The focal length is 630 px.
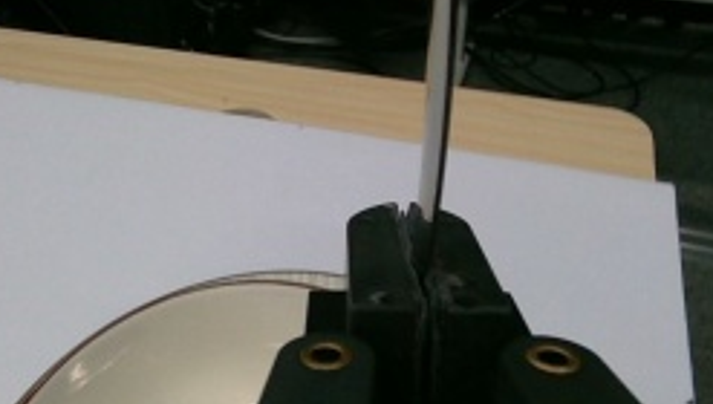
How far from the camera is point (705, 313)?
43.70 inches

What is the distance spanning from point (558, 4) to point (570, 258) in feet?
5.737

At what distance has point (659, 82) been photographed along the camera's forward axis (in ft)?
5.405

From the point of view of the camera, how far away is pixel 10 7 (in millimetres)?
1306

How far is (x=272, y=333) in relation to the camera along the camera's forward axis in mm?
185

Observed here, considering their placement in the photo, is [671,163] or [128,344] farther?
[671,163]

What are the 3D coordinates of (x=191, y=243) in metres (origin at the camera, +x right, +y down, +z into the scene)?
(-0.079, 0.020, 0.299)

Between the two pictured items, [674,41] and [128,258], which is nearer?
[128,258]

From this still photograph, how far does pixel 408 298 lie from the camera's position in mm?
81

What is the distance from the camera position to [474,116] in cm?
41.0

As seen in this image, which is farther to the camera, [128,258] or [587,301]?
[128,258]

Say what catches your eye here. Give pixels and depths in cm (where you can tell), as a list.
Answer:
- spoon handle (440, 36)
- saucer (148, 373): 17.5 cm

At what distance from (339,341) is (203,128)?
0.311 m

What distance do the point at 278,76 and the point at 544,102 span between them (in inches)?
7.23

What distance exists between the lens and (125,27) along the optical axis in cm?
138.6

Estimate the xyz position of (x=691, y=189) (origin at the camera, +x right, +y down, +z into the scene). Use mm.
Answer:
(712, -27, 1350)

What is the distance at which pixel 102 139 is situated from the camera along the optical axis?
14.17 inches

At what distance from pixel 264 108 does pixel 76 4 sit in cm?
112.9
